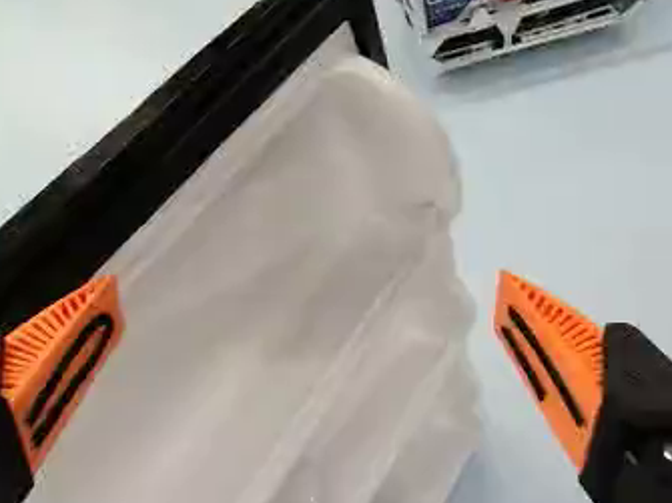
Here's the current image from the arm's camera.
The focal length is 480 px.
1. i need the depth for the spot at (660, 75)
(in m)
1.14 m
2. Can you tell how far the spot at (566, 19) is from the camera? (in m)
1.18 m
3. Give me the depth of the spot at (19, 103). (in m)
1.85 m
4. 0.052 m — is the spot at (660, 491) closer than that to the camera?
no
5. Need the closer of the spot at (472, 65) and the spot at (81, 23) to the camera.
the spot at (472, 65)
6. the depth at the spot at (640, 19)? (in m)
1.25 m
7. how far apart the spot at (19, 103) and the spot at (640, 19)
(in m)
2.23 m
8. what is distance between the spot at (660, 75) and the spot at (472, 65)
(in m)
0.44 m
